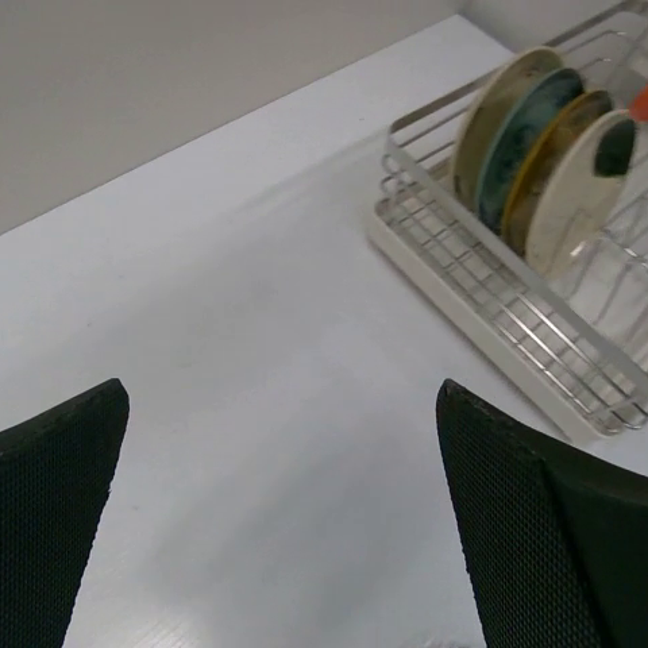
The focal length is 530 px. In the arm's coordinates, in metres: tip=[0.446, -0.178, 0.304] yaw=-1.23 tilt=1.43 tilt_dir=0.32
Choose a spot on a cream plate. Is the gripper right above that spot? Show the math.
Cream plate: pixel (586, 185)
Where the gripper would land: (247, 550)
Gap right in the picture ≈ 0.261 m
Gap up in the picture ≈ 0.265 m
Picture right, in the arm's axes = (cos(yaw), sin(yaw)) = (cos(-1.23), sin(-1.23)) = (0.334, -0.942)
Picture up, in the arm's axes = (-sin(yaw), cos(yaw)) = (0.942, 0.334)
Move = gap right · picture right + gap up · picture up = 0.261 · (0.334, -0.942) + 0.265 · (0.942, 0.334) = (0.337, -0.157) m
Goal = tip + move = (0.446, -0.178) + (0.337, -0.157) = (0.783, -0.335) m
Distance to move = √(0.337² + (-0.157)²) = 0.372 m
Lined up (within 0.02 m)? 0.372 ≥ 0.02, so no
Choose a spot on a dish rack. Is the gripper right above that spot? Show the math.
Dish rack: pixel (621, 370)
Where the gripper would land: (247, 550)
Gap right in the picture ≈ 0.241 m
Gap up in the picture ≈ 0.098 m
Picture right, in the arm's axes = (cos(yaw), sin(yaw)) = (cos(-1.23), sin(-1.23)) = (0.334, -0.942)
Picture up, in the arm's axes = (-sin(yaw), cos(yaw)) = (0.942, 0.334)
Move = gap right · picture right + gap up · picture up = 0.241 · (0.334, -0.942) + 0.098 · (0.942, 0.334) = (0.173, -0.194) m
Goal = tip + move = (0.446, -0.178) + (0.173, -0.194) = (0.619, -0.372) m
Distance to move = √(0.173² + (-0.194)²) = 0.260 m
Lined up (within 0.02 m)? 0.260 ≥ 0.02, so no
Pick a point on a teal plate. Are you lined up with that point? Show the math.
Teal plate: pixel (529, 118)
Where the gripper would land: (247, 550)
Gap right in the picture ≈ 0.199 m
Gap up in the picture ≈ 0.295 m
Picture right, in the arm's axes = (cos(yaw), sin(yaw)) = (cos(-1.23), sin(-1.23)) = (0.334, -0.942)
Picture up, in the arm's axes = (-sin(yaw), cos(yaw)) = (0.942, 0.334)
Move = gap right · picture right + gap up · picture up = 0.199 · (0.334, -0.942) + 0.295 · (0.942, 0.334) = (0.344, -0.089) m
Goal = tip + move = (0.446, -0.178) + (0.344, -0.089) = (0.790, -0.267) m
Distance to move = √(0.344² + (-0.089)²) = 0.355 m
Lined up (within 0.02 m)? 0.355 ≥ 0.02, so no
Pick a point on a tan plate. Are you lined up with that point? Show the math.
Tan plate: pixel (517, 77)
Where the gripper would land: (247, 550)
Gap right in the picture ≈ 0.193 m
Gap up in the picture ≈ 0.332 m
Picture right, in the arm's axes = (cos(yaw), sin(yaw)) = (cos(-1.23), sin(-1.23)) = (0.334, -0.942)
Picture up, in the arm's axes = (-sin(yaw), cos(yaw)) = (0.942, 0.334)
Move = gap right · picture right + gap up · picture up = 0.193 · (0.334, -0.942) + 0.332 · (0.942, 0.334) = (0.377, -0.071) m
Goal = tip + move = (0.446, -0.178) + (0.377, -0.071) = (0.823, -0.249) m
Distance to move = √(0.377² + (-0.071)²) = 0.384 m
Lined up (within 0.02 m)? 0.384 ≥ 0.02, so no
